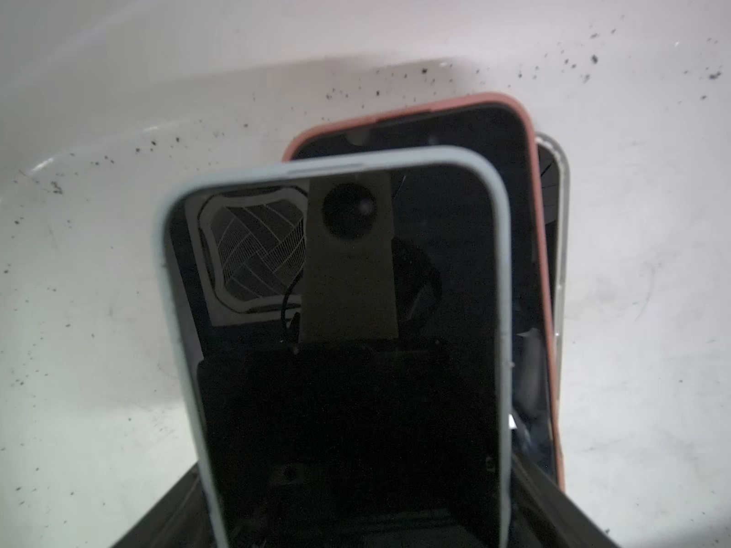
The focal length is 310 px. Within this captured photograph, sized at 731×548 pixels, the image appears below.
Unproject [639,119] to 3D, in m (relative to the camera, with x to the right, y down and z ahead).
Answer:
(0.099, -0.052, 0.116)

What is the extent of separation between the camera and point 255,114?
0.331 ft

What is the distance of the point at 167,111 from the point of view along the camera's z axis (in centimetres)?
9.7

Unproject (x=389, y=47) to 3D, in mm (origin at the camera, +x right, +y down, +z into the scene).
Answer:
(8, -68, 100)

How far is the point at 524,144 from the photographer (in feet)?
0.313

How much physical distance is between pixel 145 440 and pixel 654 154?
0.214 m

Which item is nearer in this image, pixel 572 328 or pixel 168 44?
pixel 168 44

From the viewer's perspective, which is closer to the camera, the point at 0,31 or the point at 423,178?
the point at 423,178

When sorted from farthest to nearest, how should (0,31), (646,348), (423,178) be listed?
1. (646,348)
2. (0,31)
3. (423,178)

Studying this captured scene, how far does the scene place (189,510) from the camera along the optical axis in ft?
0.213

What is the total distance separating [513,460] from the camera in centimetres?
8.0

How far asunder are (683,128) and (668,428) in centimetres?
11.3

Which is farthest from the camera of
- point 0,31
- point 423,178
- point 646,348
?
point 646,348

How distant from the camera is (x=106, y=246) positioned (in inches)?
4.02

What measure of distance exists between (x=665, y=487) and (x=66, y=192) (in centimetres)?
25.8

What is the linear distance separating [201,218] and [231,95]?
0.174ft

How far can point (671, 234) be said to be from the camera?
123 millimetres

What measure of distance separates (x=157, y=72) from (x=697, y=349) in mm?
223

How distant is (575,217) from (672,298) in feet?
0.172

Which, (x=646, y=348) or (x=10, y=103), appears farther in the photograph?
(x=646, y=348)

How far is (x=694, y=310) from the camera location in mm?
128

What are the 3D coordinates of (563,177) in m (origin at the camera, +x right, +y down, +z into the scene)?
(0.071, -0.032, 0.114)

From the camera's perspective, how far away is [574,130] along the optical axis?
11.4cm
